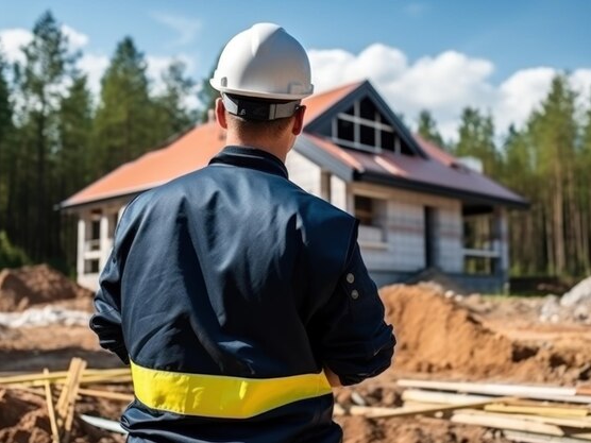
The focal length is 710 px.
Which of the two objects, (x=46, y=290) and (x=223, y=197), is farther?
(x=46, y=290)

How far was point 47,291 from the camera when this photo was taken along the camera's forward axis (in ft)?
68.2

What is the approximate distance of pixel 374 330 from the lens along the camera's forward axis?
1559 mm

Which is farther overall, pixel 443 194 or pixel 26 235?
pixel 26 235

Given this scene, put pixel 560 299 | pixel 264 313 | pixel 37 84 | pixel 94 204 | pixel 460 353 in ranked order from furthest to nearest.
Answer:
1. pixel 37 84
2. pixel 94 204
3. pixel 560 299
4. pixel 460 353
5. pixel 264 313

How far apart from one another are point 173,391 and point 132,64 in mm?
42459

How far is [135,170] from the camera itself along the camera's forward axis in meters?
24.8

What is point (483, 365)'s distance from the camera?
9051 millimetres

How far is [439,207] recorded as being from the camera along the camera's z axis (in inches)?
830

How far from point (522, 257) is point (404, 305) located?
43491 mm

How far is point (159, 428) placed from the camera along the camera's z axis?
1.59 metres

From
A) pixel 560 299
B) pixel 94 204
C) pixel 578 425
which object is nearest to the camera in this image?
pixel 578 425

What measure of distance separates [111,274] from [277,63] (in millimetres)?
665

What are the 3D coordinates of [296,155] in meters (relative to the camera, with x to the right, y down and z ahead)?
(0.01, -1.81, 19.55)

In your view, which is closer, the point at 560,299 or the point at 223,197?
the point at 223,197

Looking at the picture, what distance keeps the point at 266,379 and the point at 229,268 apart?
9.8 inches

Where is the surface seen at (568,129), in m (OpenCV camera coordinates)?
(16.24, -5.51, 42.48)

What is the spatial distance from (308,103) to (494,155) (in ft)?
111

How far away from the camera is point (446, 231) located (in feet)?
69.6

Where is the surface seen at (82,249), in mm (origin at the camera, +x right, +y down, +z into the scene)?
(-7508, 973, 25152)

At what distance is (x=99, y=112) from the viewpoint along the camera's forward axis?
41017 mm

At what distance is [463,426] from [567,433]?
870 millimetres

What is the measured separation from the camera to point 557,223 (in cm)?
4266
